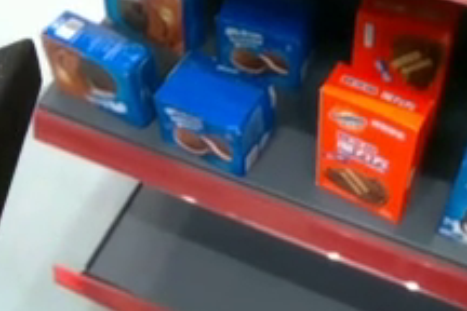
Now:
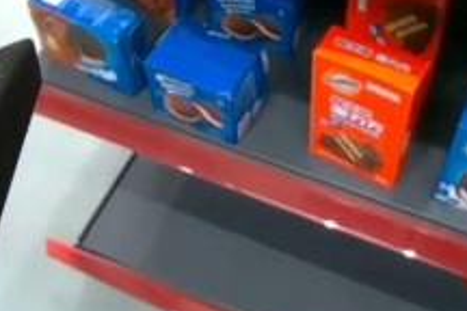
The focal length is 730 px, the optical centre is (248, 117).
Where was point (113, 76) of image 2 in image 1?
[123, 108]
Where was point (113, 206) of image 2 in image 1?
[120, 234]
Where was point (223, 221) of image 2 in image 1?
[229, 249]
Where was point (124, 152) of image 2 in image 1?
[130, 181]
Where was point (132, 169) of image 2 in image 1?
[139, 198]
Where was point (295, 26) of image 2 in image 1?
[301, 62]
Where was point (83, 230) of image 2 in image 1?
[90, 256]
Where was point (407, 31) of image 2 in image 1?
[412, 67]
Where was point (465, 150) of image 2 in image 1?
out of view
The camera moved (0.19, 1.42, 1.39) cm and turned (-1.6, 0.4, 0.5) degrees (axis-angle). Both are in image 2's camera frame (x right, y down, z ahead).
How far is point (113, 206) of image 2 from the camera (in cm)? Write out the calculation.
In image 1: (120, 234)
Lens distortion: small
With the camera's turn undone = (120, 234) rotated by (1.6, -0.4, -0.5) degrees = (116, 214)
Shift in y = 214 - 206 = 8 px, too small to triangulate
Depth ~ 125.4 cm
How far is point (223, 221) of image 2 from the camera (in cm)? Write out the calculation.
In image 1: (229, 249)
Lens distortion: small
With the camera's turn undone = (229, 249) rotated by (1.6, -0.4, -0.5) degrees = (225, 228)
Shift in y = 228 - 221 = 7 px, too small to triangulate
Depth ~ 122.8 cm
